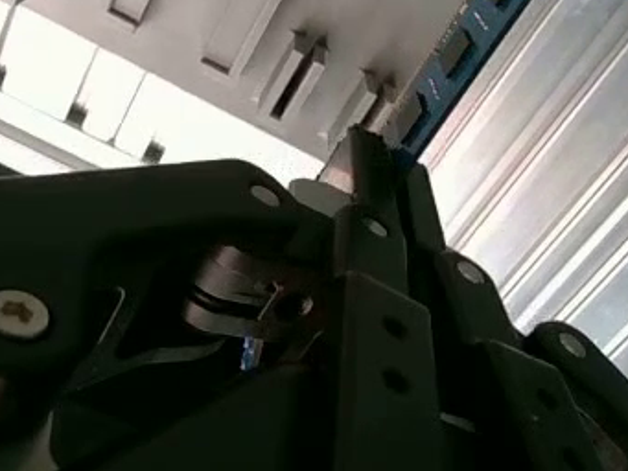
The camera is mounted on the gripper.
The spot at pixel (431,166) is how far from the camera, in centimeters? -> I'd say 35.9 cm.
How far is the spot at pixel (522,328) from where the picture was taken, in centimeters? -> Its depth is about 41.3 cm.
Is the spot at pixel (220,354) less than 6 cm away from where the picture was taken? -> No.
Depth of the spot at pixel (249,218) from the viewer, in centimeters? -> The depth is 11.4 cm.
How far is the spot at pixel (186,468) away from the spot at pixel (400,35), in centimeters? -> 27.7 cm or so.
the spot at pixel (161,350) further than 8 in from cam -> No.
